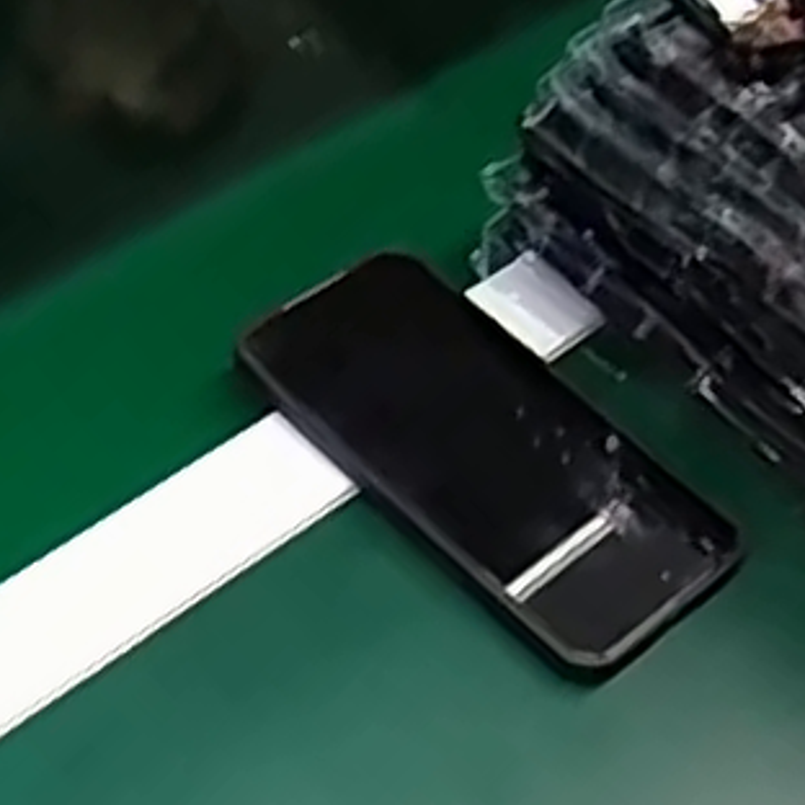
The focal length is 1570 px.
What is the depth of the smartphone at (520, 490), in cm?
49.2
